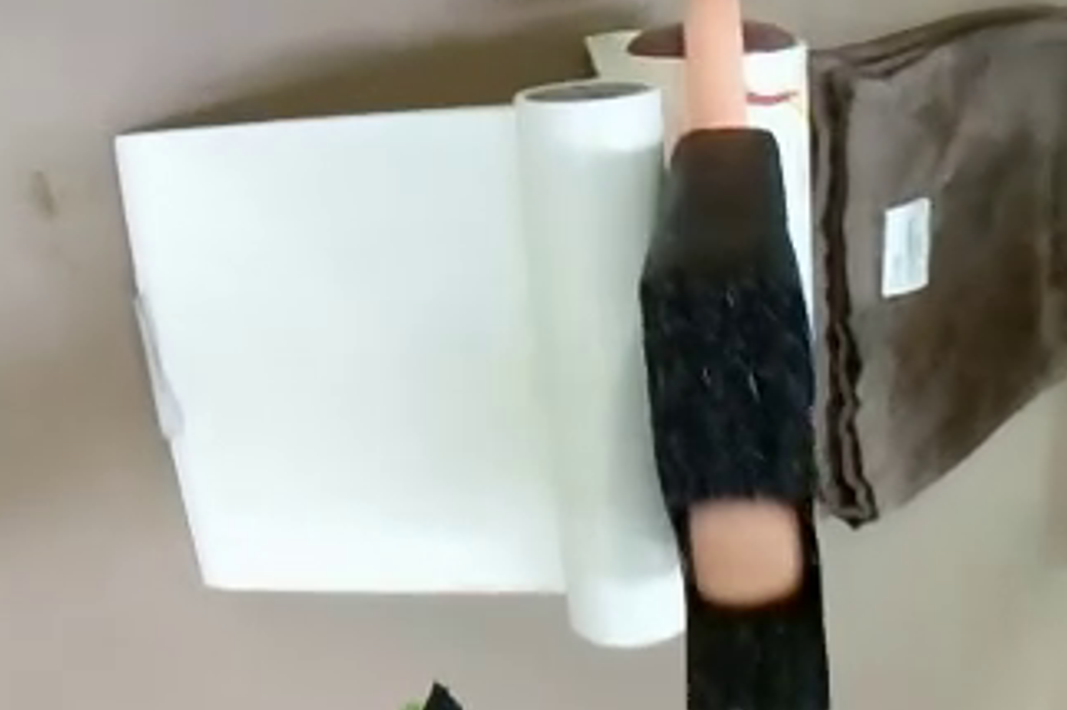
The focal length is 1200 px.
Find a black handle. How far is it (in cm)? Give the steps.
Position in the image: (728, 467)
Edge pixels: (657, 456), (815, 440)
Span in the image = sqrt((815 - 657)^2 + (456 - 440)^2) = 159 px
Actual span ≈ 2.0 cm
Depth = focal length * actual span / span in the image = 1200 * 2.0 / 159 = 15.1 cm
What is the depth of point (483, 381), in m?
0.23
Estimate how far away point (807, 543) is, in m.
0.16
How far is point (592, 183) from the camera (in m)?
0.20
